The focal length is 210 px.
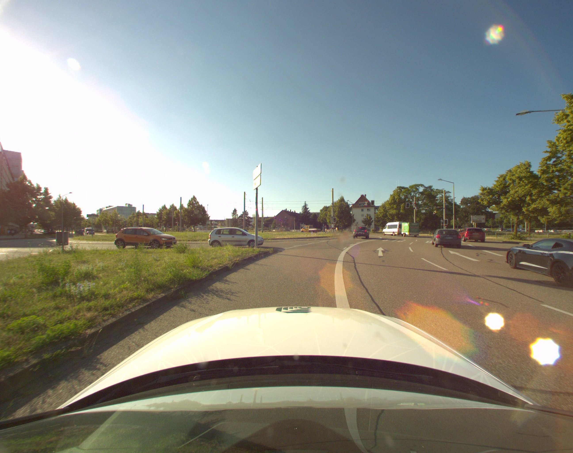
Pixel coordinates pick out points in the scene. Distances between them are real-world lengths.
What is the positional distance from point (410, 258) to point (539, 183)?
18016mm

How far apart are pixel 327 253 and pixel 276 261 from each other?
416cm

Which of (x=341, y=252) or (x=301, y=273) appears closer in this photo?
(x=301, y=273)

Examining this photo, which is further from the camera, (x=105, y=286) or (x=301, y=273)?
(x=301, y=273)

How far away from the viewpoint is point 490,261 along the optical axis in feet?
33.4

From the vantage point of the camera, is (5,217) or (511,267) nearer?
(511,267)

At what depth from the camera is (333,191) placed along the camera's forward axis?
40704 mm

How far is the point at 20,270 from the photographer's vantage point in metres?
5.84

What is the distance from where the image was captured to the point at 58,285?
4.52m

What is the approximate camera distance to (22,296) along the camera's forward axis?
136 inches

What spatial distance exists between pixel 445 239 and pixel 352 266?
12.0 meters

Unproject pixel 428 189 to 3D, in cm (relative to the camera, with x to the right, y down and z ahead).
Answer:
(3709, -951, 5762)

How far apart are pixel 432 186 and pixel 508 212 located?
105ft

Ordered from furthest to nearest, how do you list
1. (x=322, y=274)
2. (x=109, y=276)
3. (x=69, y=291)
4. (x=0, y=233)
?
(x=0, y=233), (x=322, y=274), (x=109, y=276), (x=69, y=291)

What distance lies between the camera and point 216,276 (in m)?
6.25

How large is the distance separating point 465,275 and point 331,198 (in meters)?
34.3

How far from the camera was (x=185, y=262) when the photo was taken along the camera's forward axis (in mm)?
7076

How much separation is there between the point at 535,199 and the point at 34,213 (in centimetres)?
7956

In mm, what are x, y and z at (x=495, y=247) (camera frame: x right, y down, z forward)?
(16926, 1783, 17671)

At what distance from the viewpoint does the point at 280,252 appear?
41.0 feet

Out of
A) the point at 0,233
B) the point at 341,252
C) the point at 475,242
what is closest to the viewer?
the point at 341,252

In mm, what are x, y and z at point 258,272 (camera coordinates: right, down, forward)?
(-1028, 1529, 6991)

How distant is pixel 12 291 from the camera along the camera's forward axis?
12.9ft
